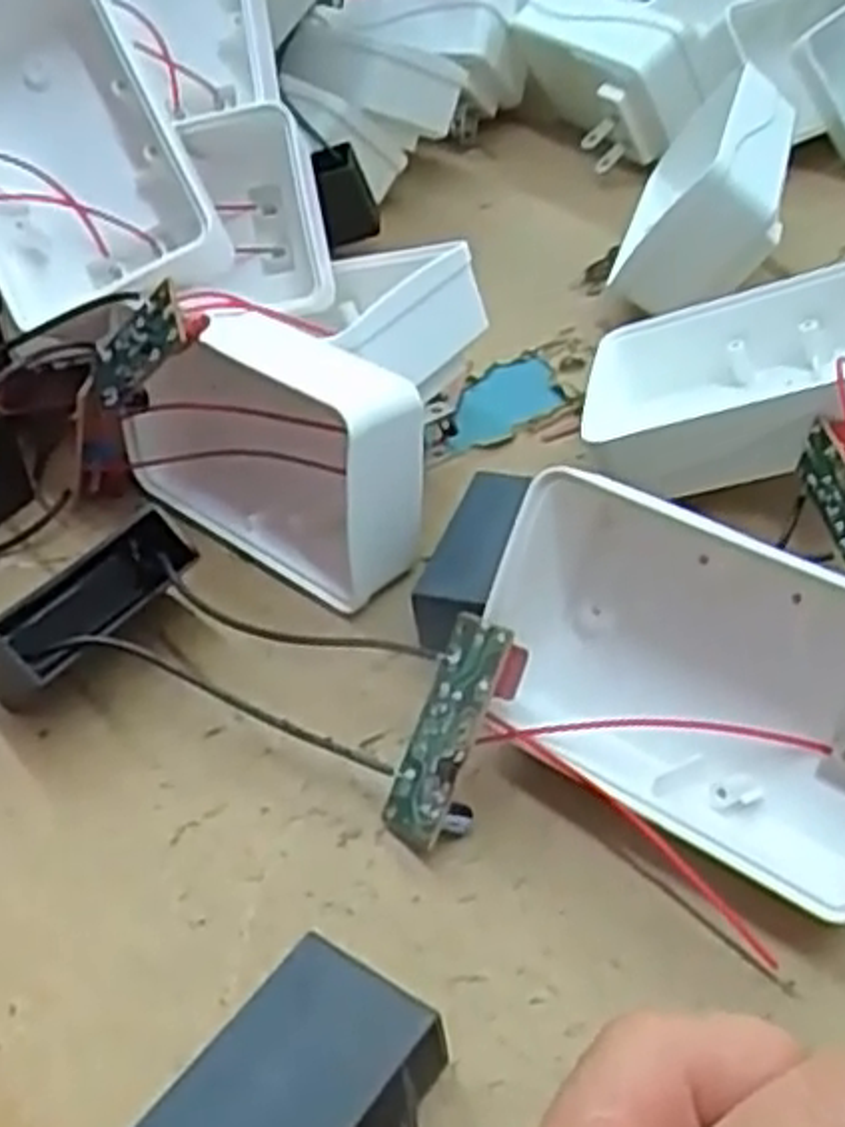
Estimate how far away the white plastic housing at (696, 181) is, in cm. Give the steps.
Edge pixels: (776, 87), (642, 312)
True size ≈ 8.4 cm
Size in pixels = √((776 - 642)² + (312 - 87)²) = 262 px
Focal length ≈ 1180 px
Distance from the camera = focal length × true size / size in pixels = 1180 × 8.4 / 262 = 37.8 cm
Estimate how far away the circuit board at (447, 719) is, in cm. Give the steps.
Edge pixels: (486, 621), (404, 844)
True size ≈ 4.7 cm
Size in pixels = √((486 - 404)² + (844 - 621)²) = 238 px
Distance from the camera = focal length × true size / size in pixels = 1180 × 4.7 / 238 = 23.3 cm
